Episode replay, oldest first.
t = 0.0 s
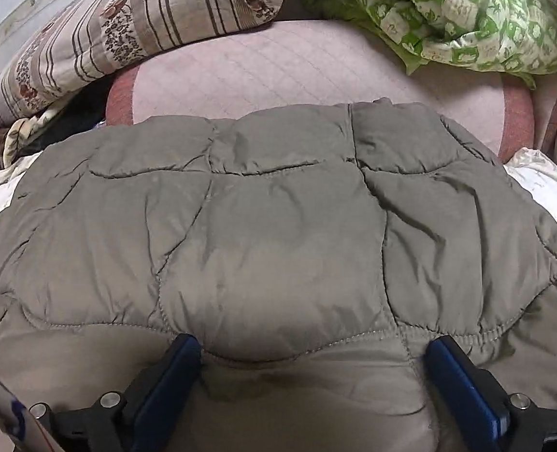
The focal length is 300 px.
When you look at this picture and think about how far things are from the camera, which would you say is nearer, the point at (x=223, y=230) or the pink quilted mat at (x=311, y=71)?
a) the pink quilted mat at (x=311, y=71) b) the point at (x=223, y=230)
b)

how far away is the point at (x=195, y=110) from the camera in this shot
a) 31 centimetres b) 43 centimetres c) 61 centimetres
b)

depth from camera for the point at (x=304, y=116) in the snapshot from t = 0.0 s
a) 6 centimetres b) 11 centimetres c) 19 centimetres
c)

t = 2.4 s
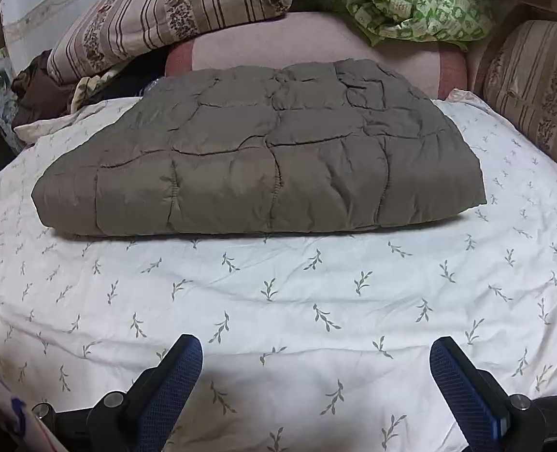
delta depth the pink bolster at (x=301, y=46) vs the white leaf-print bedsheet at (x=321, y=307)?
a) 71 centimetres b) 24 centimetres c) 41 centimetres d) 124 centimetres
c)

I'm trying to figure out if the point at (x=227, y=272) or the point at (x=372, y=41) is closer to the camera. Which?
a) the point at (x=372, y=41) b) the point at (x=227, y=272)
b)

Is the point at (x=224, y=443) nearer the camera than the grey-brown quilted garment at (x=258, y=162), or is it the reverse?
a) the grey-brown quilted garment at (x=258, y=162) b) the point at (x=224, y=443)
b)

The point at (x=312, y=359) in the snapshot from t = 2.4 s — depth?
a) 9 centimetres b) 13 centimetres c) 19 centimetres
c)

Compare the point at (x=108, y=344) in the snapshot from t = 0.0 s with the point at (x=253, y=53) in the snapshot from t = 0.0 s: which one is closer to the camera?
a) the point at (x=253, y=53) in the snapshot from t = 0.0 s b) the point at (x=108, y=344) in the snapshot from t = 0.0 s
b)

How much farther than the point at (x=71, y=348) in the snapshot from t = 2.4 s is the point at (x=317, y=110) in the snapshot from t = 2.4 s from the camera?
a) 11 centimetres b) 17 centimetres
a)

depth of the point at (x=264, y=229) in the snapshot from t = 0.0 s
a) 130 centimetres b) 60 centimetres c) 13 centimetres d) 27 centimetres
c)

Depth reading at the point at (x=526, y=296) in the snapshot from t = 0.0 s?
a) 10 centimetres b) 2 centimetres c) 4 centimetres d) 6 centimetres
a)

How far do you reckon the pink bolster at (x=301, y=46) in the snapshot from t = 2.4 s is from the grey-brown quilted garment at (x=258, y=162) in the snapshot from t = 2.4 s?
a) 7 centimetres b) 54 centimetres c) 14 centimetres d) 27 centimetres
b)

